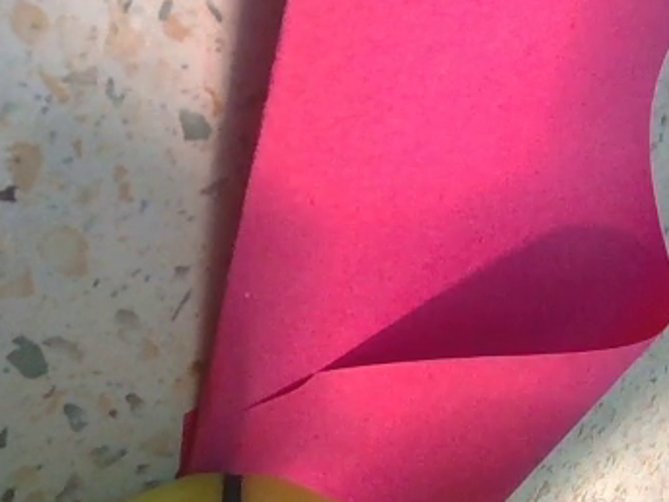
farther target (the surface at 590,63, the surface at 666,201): the surface at 666,201
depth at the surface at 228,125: 7 centimetres
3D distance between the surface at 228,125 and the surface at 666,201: 13 centimetres
